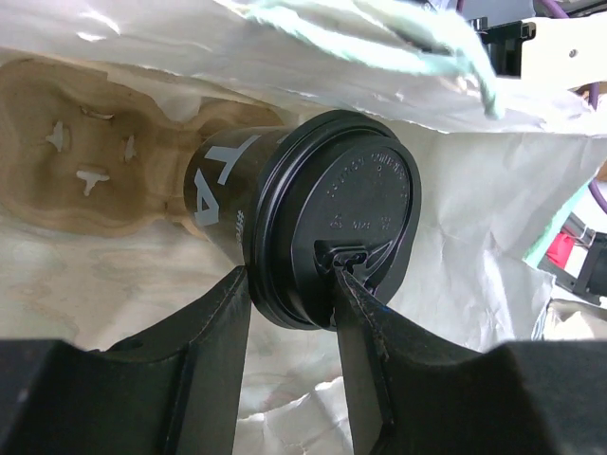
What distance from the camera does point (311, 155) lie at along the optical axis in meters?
0.129

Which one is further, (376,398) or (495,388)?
(376,398)

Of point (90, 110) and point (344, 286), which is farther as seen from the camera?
point (90, 110)

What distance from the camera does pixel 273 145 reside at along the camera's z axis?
0.142 metres

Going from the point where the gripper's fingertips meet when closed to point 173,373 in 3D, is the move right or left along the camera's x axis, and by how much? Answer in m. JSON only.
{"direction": "left", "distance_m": 0.017}

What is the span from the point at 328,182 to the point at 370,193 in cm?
2.5

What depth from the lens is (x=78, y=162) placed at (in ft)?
0.617

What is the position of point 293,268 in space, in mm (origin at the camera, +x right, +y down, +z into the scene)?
(-1, 13, 128)

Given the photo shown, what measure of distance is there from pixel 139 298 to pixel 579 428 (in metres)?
0.213

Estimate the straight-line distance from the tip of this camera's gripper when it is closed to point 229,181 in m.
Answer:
0.046

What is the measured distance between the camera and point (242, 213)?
141 millimetres

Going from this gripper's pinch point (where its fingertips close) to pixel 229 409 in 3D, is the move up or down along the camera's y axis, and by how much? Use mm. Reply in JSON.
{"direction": "down", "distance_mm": 31}

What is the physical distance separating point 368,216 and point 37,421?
12.9 cm

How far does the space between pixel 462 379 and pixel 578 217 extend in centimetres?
98.7

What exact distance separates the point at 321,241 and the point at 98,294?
13.6cm

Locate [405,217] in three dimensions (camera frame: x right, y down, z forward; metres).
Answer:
(0.048, -0.006, 0.164)

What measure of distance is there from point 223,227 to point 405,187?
0.257ft

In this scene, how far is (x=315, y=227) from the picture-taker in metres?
0.130

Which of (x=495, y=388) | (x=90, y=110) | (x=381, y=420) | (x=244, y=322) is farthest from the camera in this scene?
(x=90, y=110)

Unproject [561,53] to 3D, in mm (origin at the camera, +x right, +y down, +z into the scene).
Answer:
(209, -139, 288)

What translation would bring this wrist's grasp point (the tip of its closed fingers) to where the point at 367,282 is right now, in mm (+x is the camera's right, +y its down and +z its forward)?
(31, 4, 8)

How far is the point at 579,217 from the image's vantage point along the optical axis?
821 mm

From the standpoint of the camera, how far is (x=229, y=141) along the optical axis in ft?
0.547

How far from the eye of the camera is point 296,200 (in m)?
0.125

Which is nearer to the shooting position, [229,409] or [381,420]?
[381,420]

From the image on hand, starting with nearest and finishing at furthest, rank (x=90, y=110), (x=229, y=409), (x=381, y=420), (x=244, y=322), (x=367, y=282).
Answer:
(x=381, y=420) → (x=229, y=409) → (x=244, y=322) → (x=367, y=282) → (x=90, y=110)

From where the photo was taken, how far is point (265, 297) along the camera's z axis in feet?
0.444
